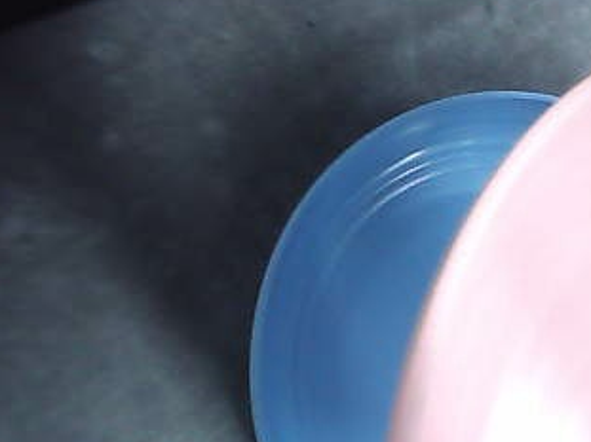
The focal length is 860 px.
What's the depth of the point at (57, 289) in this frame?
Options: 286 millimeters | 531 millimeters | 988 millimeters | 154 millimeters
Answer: 286 millimeters
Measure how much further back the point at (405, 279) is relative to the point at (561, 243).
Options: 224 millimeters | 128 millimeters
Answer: 128 millimeters
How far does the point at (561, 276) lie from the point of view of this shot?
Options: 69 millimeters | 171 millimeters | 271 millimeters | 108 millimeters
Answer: 171 millimeters
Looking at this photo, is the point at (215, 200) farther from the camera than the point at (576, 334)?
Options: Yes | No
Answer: Yes
